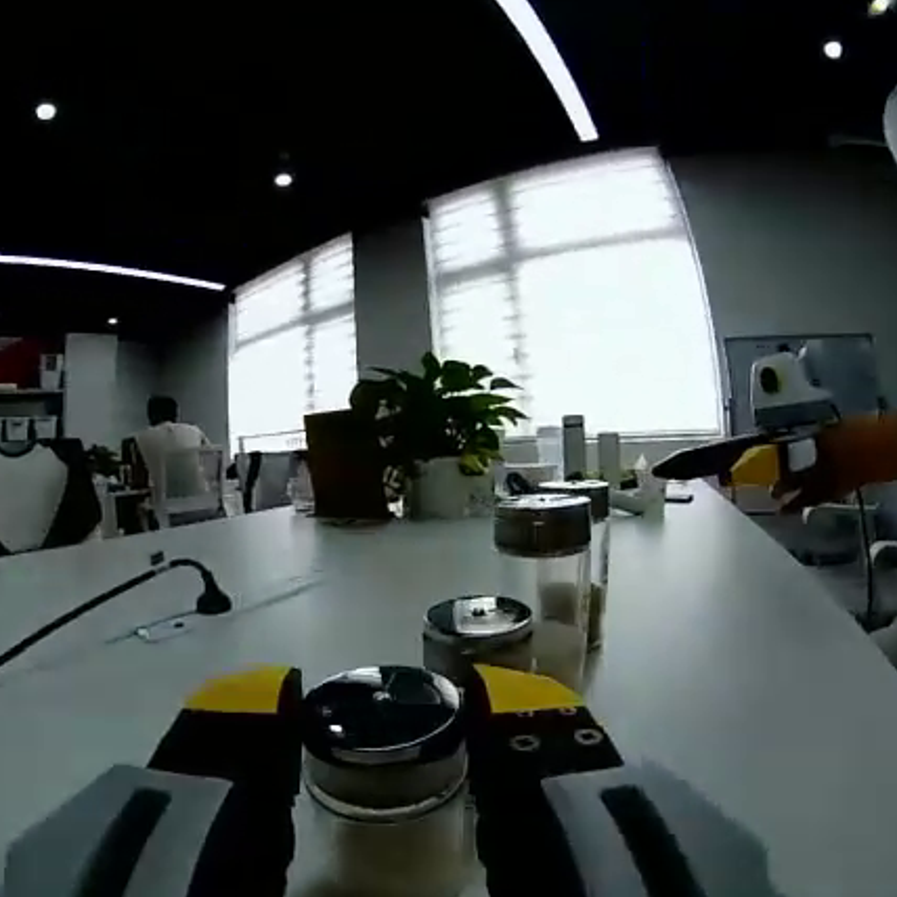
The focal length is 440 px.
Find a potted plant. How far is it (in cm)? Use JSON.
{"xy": [441, 418], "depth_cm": 94.8}
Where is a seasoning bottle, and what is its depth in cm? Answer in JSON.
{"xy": [384, 738], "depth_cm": 9.2}
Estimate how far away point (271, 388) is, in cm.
385.3
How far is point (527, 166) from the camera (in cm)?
222.9
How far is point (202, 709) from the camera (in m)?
0.081
